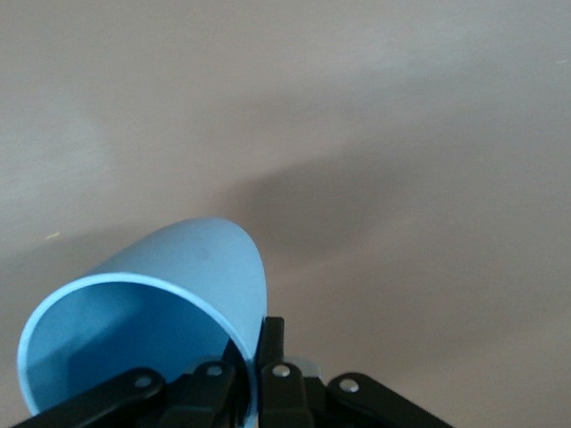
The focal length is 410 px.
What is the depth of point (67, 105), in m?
0.283
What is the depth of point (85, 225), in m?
0.298
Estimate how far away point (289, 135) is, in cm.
32.0
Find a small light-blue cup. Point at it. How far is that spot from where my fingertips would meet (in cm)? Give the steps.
Where the fingertips would meet: at (258, 356), depth ≈ 16.4 cm
Small light-blue cup: at (162, 307), depth ≈ 20.9 cm
Forward = object depth − fingertip depth = 20.9 − 16.4 = 4.5 cm
Right of the fingertips ≈ -5.2 cm
Down from the fingertips ≈ -0.8 cm
Total distance = √(forward² + right² + down²) = √(4.5² + (-5.2)² + (-0.8)²) = 6.9 cm
